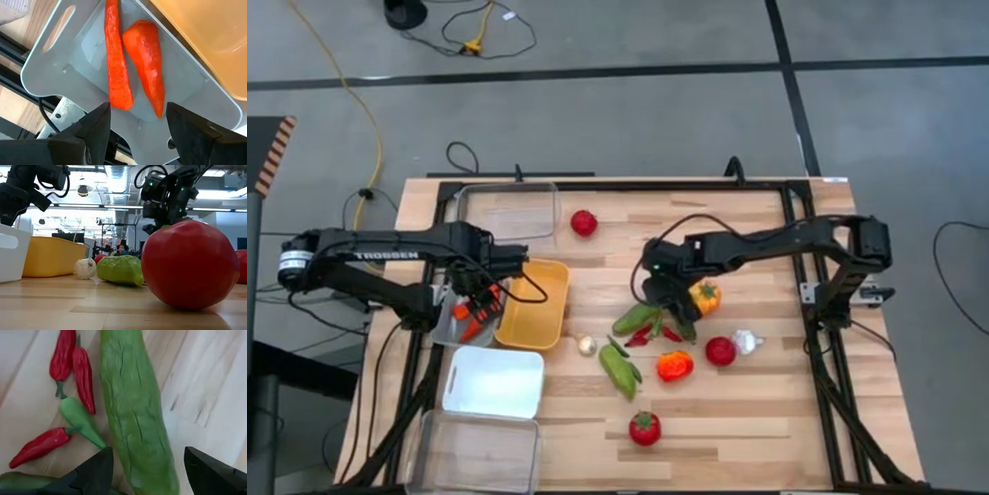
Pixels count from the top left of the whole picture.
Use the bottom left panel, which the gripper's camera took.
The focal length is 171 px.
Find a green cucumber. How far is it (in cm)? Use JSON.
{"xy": [134, 409], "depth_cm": 11.9}
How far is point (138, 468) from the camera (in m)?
0.12
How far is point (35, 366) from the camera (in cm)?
14.8
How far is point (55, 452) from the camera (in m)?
0.15
